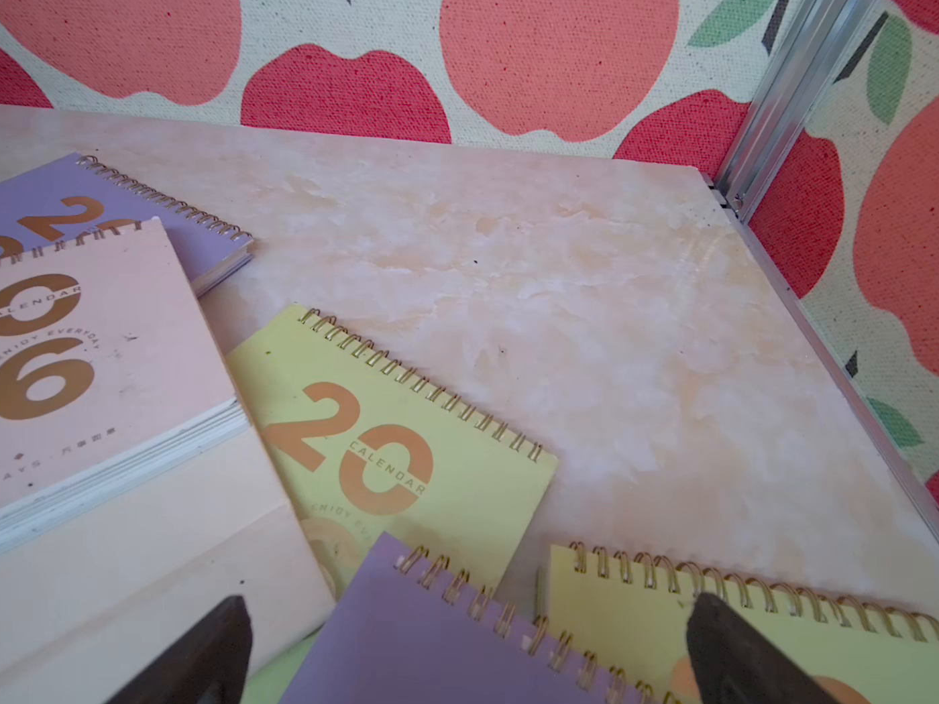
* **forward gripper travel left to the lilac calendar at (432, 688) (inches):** 0.6
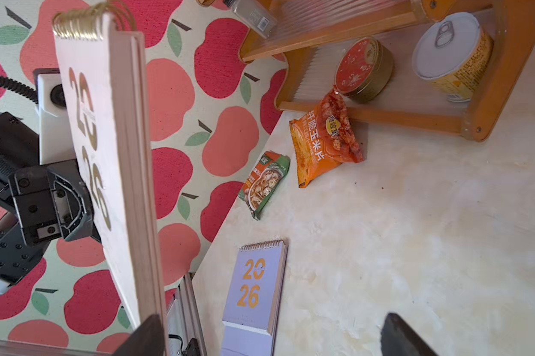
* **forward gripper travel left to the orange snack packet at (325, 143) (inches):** 14.8
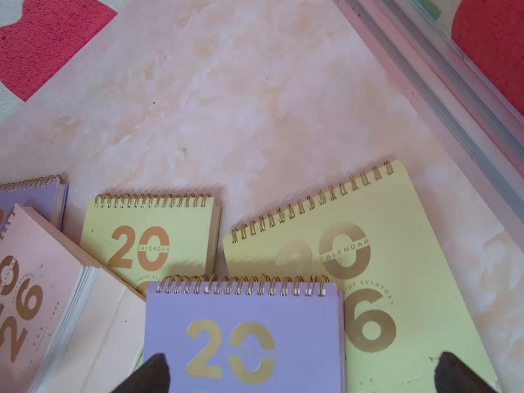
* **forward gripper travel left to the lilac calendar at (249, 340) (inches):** 2.9
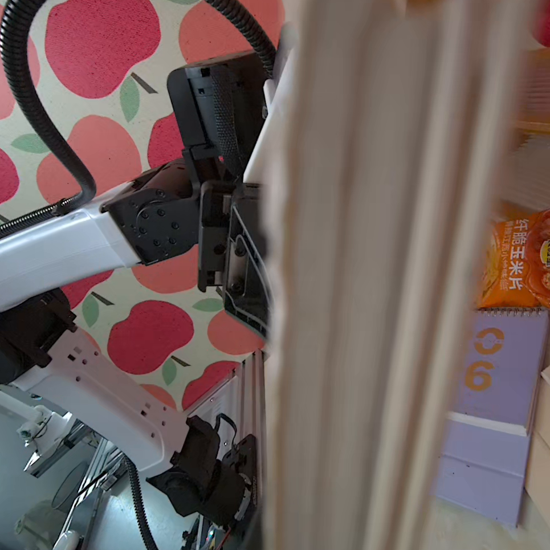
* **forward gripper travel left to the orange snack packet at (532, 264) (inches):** 13.1
